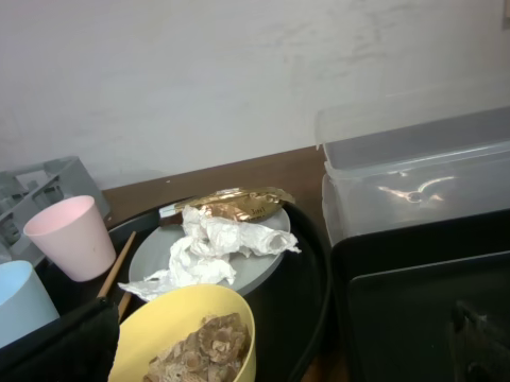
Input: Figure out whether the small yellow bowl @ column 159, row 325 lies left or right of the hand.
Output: left
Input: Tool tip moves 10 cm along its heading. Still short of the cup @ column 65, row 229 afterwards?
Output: yes
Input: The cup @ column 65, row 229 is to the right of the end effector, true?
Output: no
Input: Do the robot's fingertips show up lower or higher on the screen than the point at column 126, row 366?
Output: higher
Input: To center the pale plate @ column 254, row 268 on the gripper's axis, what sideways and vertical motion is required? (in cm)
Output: 2.9 left / 15.5 down
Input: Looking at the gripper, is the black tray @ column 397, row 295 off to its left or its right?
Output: right
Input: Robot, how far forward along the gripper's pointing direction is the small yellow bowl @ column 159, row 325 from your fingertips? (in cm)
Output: 14.2
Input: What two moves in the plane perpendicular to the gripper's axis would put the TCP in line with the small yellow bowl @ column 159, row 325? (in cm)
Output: 10.2 left / 15.1 down
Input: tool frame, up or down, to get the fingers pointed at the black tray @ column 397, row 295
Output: down
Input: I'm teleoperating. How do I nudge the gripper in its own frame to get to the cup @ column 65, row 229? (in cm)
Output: 23.5 left / 12.2 down / 24.7 forward
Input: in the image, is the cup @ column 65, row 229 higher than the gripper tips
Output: yes
